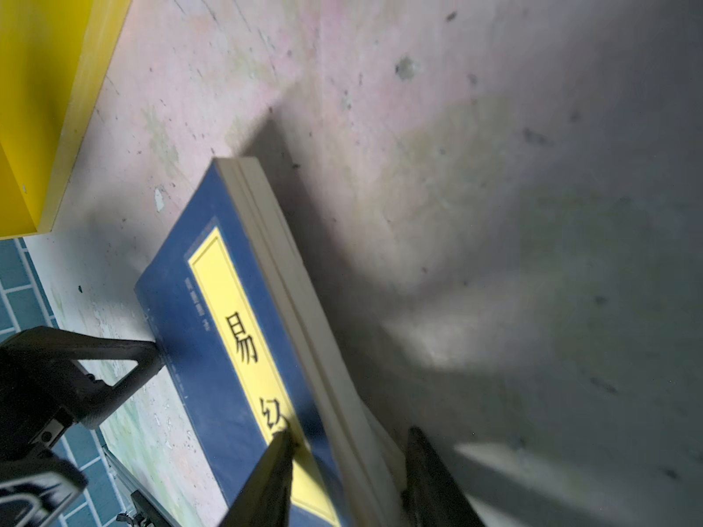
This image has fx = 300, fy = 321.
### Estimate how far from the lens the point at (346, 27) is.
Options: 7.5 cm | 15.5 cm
7.5 cm

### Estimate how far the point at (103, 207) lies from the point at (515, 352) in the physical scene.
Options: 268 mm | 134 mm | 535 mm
268 mm

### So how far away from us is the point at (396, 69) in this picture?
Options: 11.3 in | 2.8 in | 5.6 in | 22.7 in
2.8 in

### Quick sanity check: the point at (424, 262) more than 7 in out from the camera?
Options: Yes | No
No

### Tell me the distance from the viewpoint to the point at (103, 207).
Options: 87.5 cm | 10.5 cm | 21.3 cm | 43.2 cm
21.3 cm

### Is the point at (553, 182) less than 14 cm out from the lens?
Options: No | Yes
Yes

